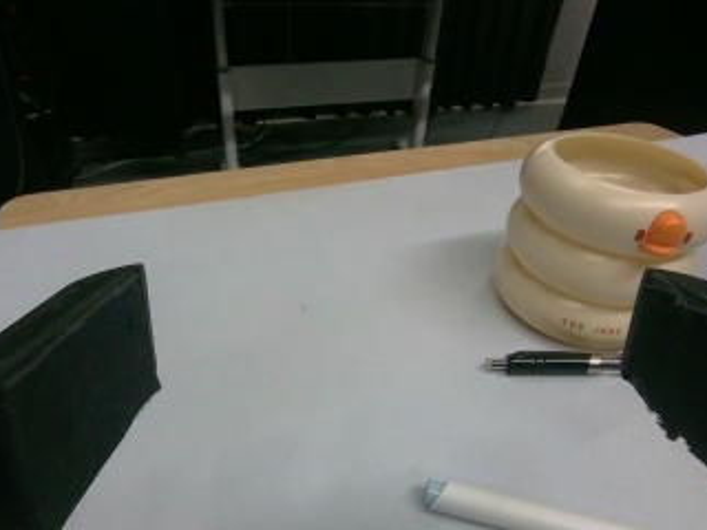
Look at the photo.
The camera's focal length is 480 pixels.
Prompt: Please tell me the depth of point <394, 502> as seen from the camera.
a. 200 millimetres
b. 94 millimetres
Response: a.

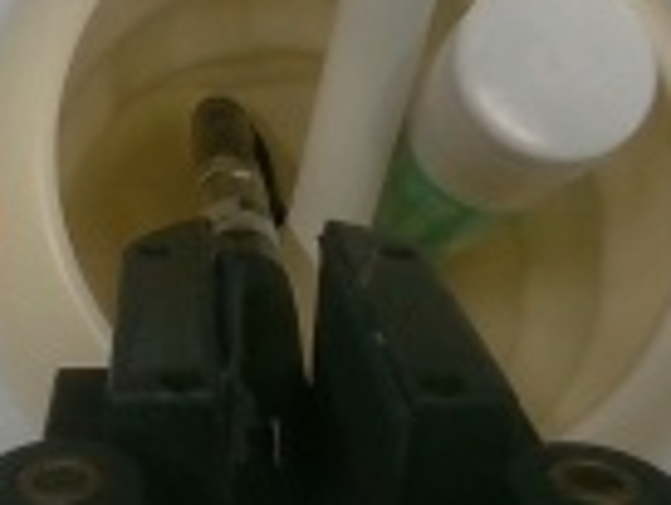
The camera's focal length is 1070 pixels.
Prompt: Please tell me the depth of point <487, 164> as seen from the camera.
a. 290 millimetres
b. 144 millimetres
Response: b.

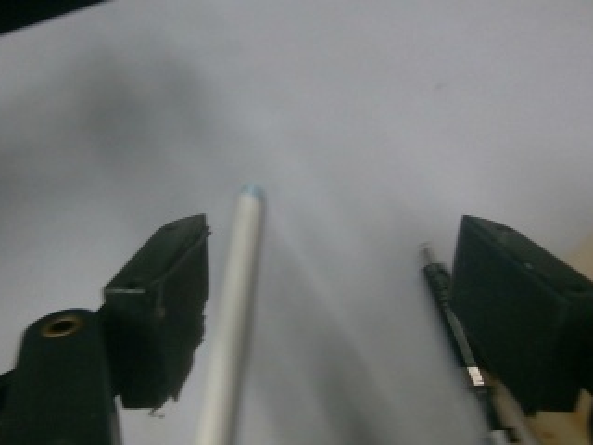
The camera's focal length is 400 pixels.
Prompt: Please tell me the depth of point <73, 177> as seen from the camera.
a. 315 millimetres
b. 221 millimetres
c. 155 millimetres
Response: b.

